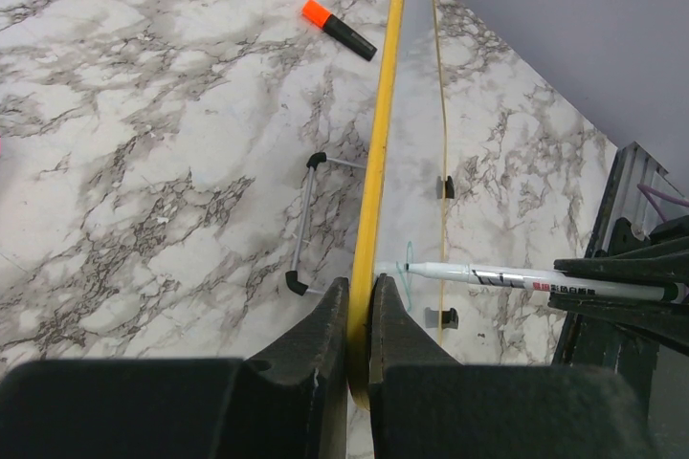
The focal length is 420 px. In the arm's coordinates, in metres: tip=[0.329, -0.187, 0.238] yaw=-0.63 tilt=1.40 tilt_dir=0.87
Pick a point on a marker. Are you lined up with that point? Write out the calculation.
Marker: pixel (530, 279)
Spot straight below the gripper: (259, 385)
Error right in the image ≈ 0.089 m
Error up in the image ≈ 0.020 m
Image right, in the arm's axes = (cos(yaw), sin(yaw)) = (cos(-0.63), sin(-0.63)) = (0.808, -0.589)
Image up, in the arm's axes = (-sin(yaw), cos(yaw)) = (0.589, 0.808)
Move = error right * image right + error up * image up = 0.089 * (0.808, -0.589) + 0.020 * (0.589, 0.808) = (0.084, -0.036) m
New position = tip + move = (0.329, -0.187) + (0.084, -0.036) = (0.413, -0.223) m
Length of the move = sqrt(0.084^2 + (-0.036)^2) = 0.091 m
Lined up (within 0.02 m)? 0.091 >= 0.02, so no
